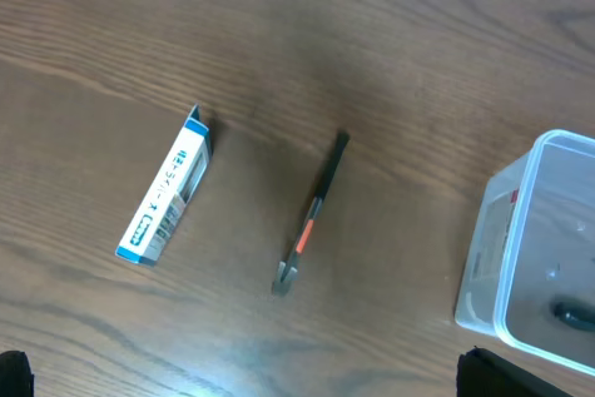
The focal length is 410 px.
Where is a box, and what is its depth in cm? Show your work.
Pixel: (183, 168)
Edges: (132, 262), (206, 127)
Size in the image = sqrt((206 - 132)^2 + (262 - 127)^2) = 154 px
Real size ≈ 13.3 cm
Depth = focal length * real size / size in the image = 410 * 13.3 / 154 = 35.4 cm
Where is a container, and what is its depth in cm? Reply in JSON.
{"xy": [564, 231], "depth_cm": 41.6}
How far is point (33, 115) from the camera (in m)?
0.444
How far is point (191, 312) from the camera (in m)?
0.404
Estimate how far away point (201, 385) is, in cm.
39.1
